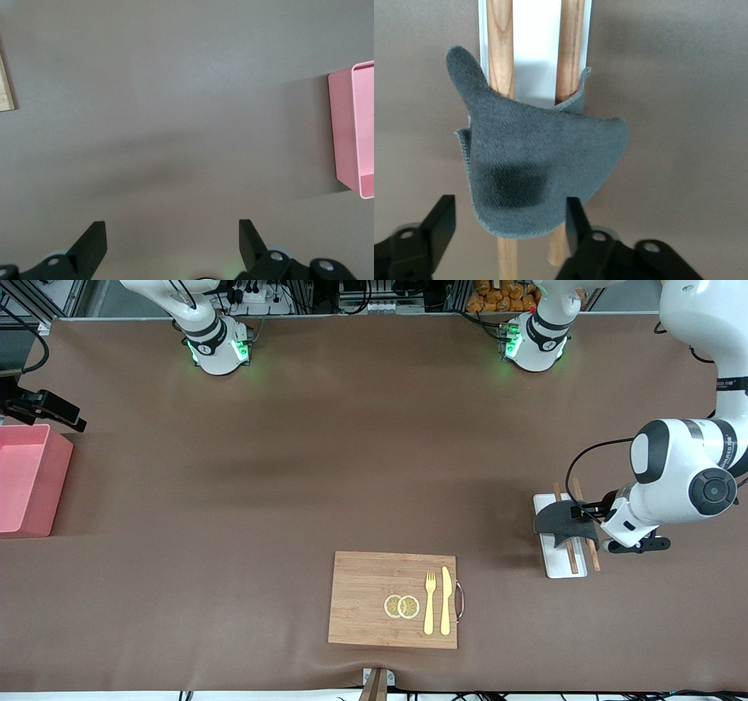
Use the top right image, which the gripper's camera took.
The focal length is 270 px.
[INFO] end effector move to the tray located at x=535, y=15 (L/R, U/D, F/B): 1.8 cm right / 14.6 cm up / 9.4 cm forward
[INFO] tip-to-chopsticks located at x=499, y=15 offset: 0.4 cm left / 11.6 cm up / 1.4 cm back
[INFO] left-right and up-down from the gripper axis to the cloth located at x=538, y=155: 1.7 cm right / 3.8 cm up
